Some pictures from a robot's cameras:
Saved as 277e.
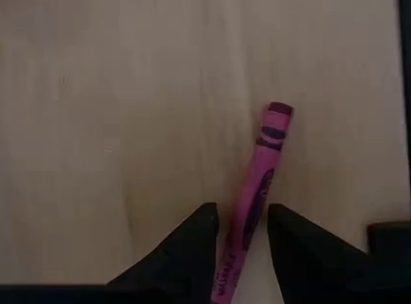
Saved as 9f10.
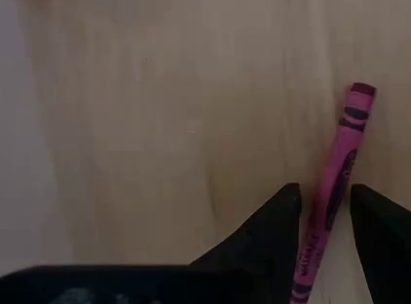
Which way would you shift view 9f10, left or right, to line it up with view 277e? left
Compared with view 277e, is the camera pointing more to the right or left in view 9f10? left
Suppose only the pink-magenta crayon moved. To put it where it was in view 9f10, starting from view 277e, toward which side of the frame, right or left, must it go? right
